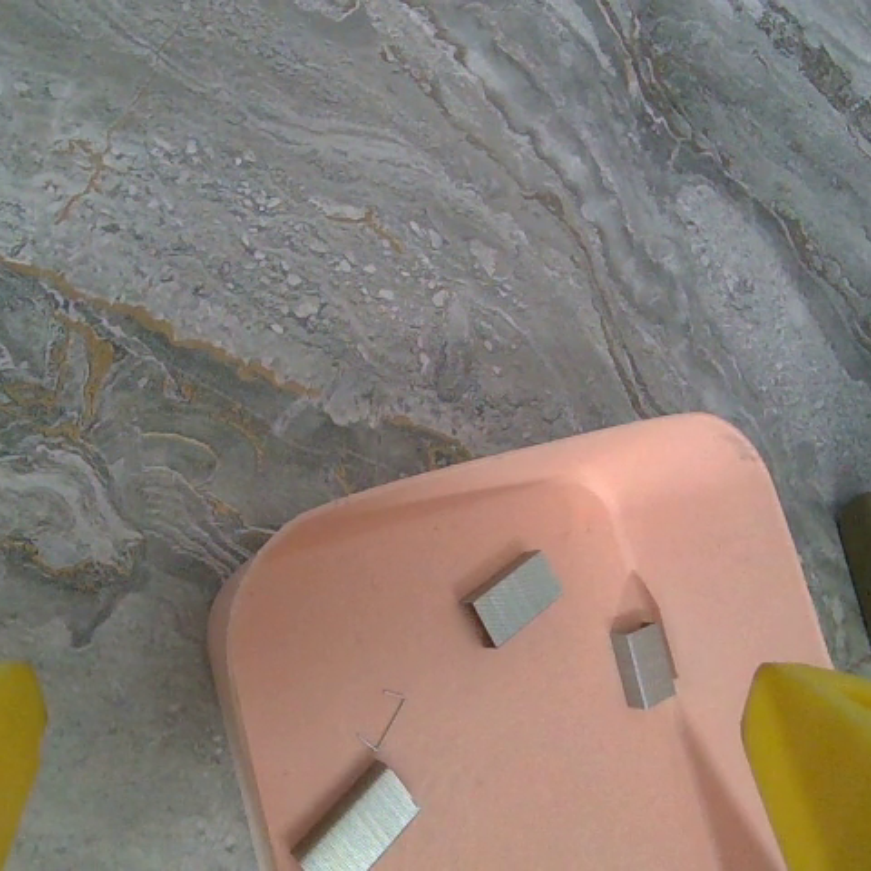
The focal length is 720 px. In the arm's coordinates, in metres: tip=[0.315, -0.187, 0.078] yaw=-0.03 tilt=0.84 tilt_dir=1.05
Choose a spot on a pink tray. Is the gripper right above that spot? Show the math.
Pink tray: pixel (338, 599)
Going straight down, the gripper lands at: (257, 680)
Error right in the picture ≈ 0.017 m
Error up in the picture ≈ 0.017 m
Picture right, in the arm's axes = (cos(yaw), sin(yaw)) = (cos(-0.03), sin(-0.03)) = (1.000, -0.030)
Picture up, in the arm's axes = (-sin(yaw), cos(yaw)) = (0.030, 1.000)
Move = error right × picture right + error up × picture up = 0.017 × (1.000, -0.030) + 0.017 × (0.030, 1.000) = (0.018, 0.016) m
Target = tip + move = (0.315, -0.187) + (0.018, 0.016) = (0.333, -0.171) m
Distance to move = √(0.018² + 0.016²) = 0.024 m
Lined up (within 0.02 m)? 0.024 ≥ 0.02, so no
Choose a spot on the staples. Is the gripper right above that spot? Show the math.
Staples: pixel (514, 597)
Going straight down, the gripper lands at: (257, 680)
Error right in the picture ≈ 0.061 m
Error up in the picture ≈ 0.017 m
Picture right, in the arm's axes = (cos(yaw), sin(yaw)) = (cos(-0.03), sin(-0.03)) = (1.000, -0.030)
Picture up, in the arm's axes = (-sin(yaw), cos(yaw)) = (0.030, 1.000)
Move = error right × picture right + error up × picture up = 0.061 × (1.000, -0.030) + 0.017 × (0.030, 1.000) = (0.062, 0.015) m
Target = tip + move = (0.315, -0.187) + (0.062, 0.015) = (0.377, -0.172) m
Distance to move = √(0.062² + 0.015²) = 0.064 m
Lined up (within 0.02 m)? 0.064 ≥ 0.02, so no
